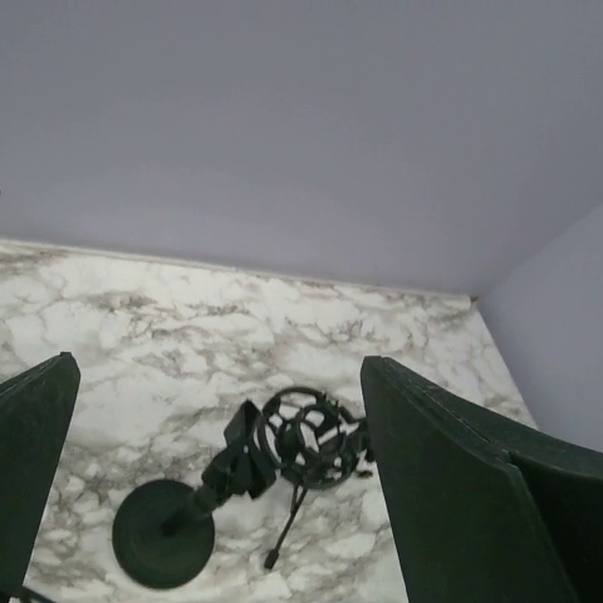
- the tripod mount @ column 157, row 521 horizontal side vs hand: Left
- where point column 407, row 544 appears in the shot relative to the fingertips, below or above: Below
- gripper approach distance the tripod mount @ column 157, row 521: 8 centimetres
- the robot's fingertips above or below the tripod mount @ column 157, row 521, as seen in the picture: Above
